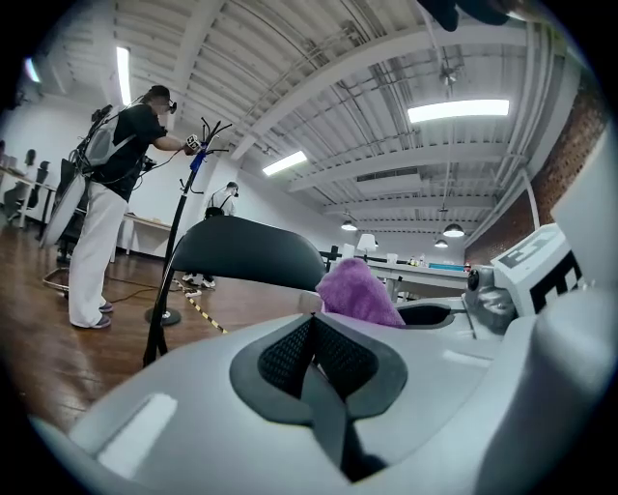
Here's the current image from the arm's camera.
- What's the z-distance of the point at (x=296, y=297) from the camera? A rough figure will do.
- The camera is 2.6 m from the point at (x=296, y=297).
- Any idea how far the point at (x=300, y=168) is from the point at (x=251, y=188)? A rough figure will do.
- My estimate is 1.4 m.
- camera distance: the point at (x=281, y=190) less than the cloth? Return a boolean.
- false
